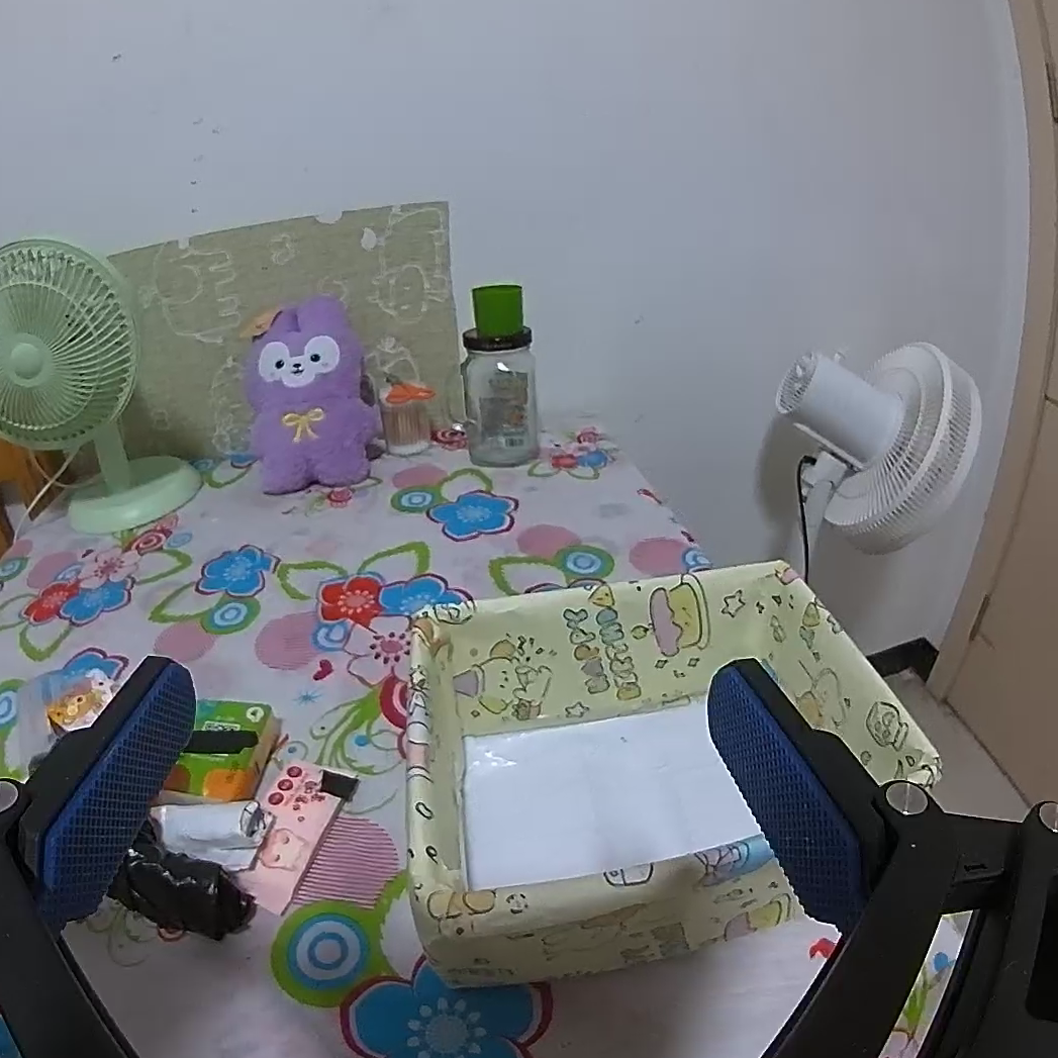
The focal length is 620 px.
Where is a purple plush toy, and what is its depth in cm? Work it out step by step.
Position in the image: (305, 366)
Edge pixels: (249, 400), (359, 387)
Size in pixels = sqrt((359 - 249)^2 + (400 - 387)^2) = 111 px
True size: about 12.4 cm
Distance from the camera = focal length * true size / size in pixels = 620 * 12.4 / 111 = 69.3 cm
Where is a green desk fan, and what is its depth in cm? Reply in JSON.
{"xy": [41, 320], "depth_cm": 47.1}
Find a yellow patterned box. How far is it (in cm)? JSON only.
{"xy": [564, 658], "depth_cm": 30.0}
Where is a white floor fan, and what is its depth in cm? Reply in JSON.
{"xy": [900, 429], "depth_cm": 61.8}
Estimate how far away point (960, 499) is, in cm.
93.1
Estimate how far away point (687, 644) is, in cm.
30.0
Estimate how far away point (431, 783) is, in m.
0.201
